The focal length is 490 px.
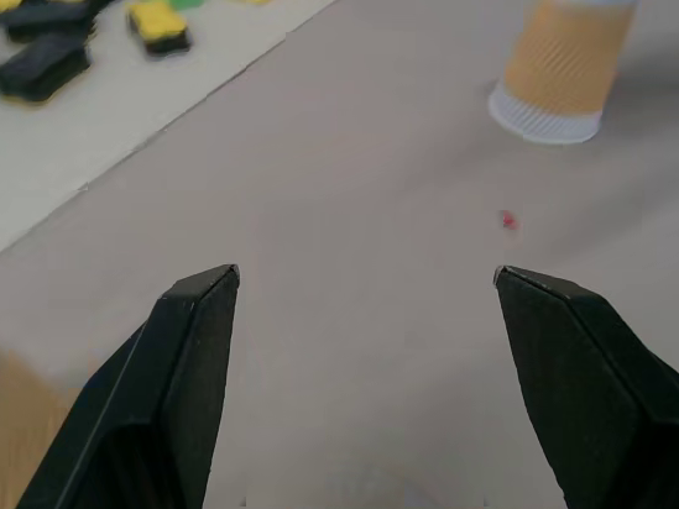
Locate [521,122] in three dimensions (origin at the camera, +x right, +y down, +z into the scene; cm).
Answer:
(11.7, -8.5, 31.6)

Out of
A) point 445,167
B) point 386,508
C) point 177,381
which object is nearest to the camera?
point 177,381

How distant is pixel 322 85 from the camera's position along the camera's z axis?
360 mm

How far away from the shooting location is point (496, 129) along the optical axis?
0.33 metres

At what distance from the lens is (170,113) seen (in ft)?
1.10

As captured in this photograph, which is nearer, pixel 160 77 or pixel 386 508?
pixel 386 508

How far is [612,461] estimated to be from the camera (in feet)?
0.22

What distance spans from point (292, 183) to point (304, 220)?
32mm

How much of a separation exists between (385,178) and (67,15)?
0.31 m

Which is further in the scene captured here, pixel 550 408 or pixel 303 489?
pixel 303 489

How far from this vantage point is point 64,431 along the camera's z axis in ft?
0.20

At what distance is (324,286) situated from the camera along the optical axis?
235 mm

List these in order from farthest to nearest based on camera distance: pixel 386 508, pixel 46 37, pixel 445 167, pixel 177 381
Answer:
pixel 46 37 → pixel 445 167 → pixel 386 508 → pixel 177 381

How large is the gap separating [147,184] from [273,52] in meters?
0.18

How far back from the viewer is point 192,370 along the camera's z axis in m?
0.07

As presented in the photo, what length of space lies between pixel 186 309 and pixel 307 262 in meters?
0.17

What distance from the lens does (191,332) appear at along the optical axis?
70 mm

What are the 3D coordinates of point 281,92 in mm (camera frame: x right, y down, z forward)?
(-43, -119, 355)

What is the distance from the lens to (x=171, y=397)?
0.202 ft

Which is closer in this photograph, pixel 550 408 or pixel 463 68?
pixel 550 408

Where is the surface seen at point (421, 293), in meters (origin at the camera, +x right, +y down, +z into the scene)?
(0.038, 0.019, 0.233)

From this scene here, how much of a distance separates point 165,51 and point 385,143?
204mm

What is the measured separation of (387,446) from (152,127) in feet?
0.83
